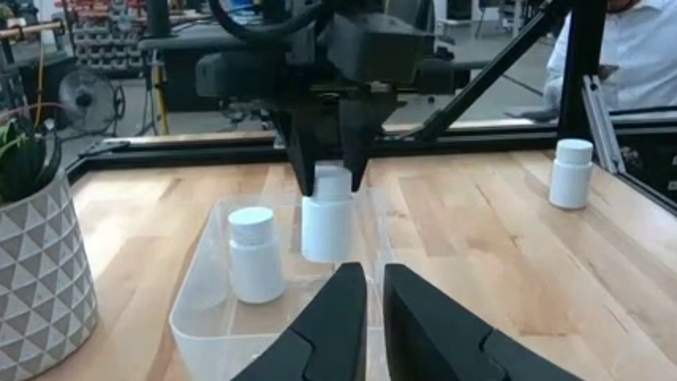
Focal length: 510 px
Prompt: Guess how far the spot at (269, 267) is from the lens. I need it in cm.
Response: 41.6 centimetres

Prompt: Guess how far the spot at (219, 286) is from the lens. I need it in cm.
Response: 42.2 centimetres

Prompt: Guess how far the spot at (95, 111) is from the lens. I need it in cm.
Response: 383.8 centimetres

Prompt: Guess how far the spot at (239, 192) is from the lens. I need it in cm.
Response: 65.9 centimetres

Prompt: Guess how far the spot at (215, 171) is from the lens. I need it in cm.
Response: 72.6 centimetres

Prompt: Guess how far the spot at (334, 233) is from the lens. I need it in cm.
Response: 40.6 centimetres

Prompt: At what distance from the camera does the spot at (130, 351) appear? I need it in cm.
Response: 38.8 centimetres

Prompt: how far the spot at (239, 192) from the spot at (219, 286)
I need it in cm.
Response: 25.0 centimetres

